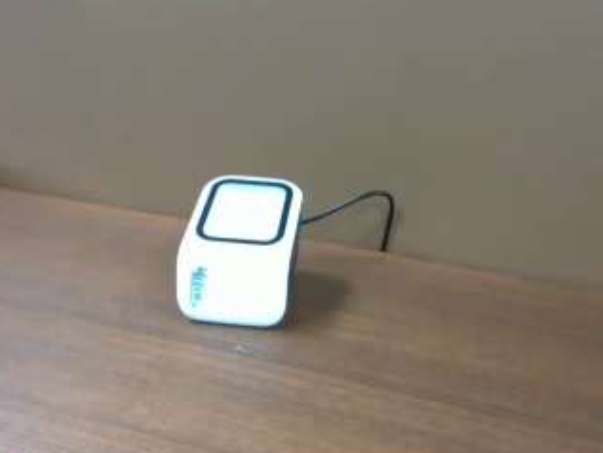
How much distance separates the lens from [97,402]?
402mm

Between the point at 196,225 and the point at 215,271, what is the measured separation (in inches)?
1.96

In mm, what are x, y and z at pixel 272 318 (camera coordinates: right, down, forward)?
(-22, 74, 491)

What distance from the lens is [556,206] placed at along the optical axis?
573 mm

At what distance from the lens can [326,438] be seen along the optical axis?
375mm

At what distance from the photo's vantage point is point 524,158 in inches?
22.32

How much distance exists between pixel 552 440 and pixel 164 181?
49.4 cm

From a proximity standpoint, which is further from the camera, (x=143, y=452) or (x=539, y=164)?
(x=539, y=164)

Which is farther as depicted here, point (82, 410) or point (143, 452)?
point (82, 410)

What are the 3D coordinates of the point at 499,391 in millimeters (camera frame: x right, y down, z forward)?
(141, 117, 425)

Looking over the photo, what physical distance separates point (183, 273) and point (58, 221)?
0.268 m

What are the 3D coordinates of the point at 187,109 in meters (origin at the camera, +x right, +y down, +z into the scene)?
(-0.119, -0.122, 0.669)

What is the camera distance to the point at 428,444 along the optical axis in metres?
0.373

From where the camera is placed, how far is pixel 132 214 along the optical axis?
2.354ft

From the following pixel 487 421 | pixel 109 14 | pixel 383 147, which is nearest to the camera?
pixel 487 421

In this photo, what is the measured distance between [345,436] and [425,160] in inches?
12.21

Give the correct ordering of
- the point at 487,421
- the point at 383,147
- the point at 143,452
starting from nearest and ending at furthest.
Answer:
the point at 143,452
the point at 487,421
the point at 383,147

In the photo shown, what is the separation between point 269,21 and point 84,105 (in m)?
0.243

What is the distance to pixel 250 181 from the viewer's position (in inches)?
21.99

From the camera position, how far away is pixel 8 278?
0.562 metres

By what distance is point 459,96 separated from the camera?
56.8 centimetres

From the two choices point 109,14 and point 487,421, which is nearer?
point 487,421

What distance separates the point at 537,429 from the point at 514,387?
0.154 ft
